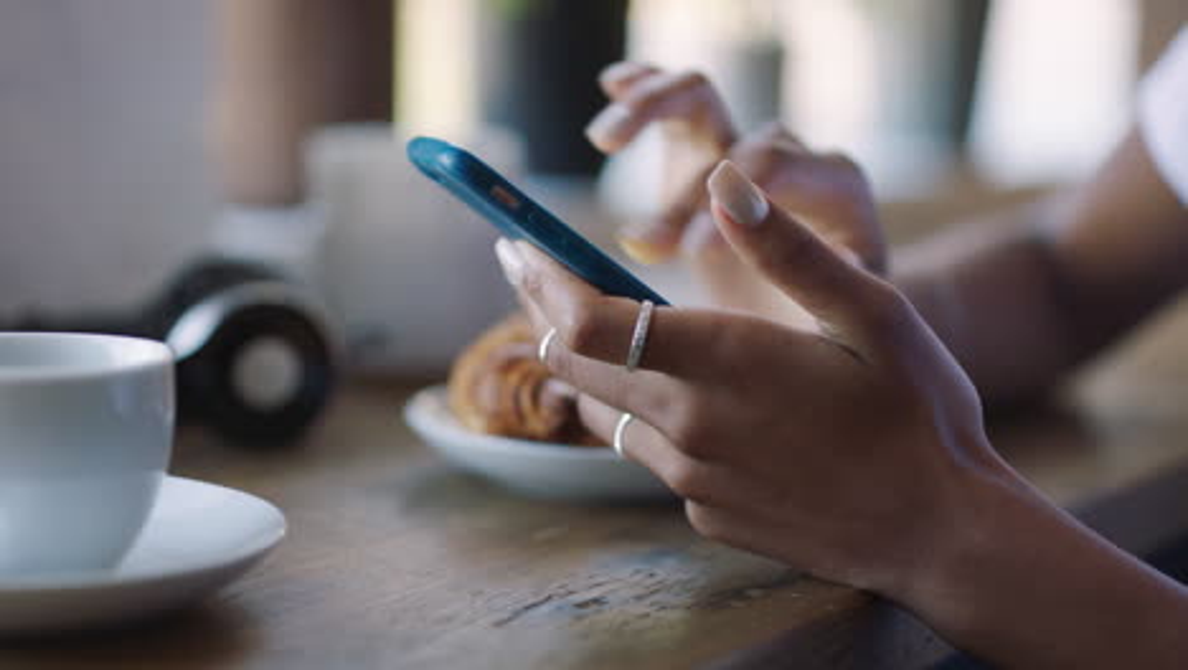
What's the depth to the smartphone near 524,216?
It's 73.4 centimeters away.
